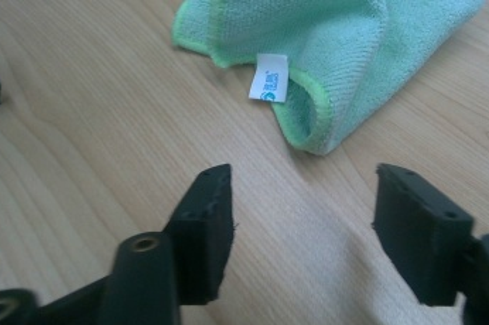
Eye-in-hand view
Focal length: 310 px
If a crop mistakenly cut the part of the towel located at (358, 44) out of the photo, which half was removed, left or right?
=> Right
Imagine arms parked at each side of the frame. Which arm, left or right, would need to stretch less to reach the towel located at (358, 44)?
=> Right
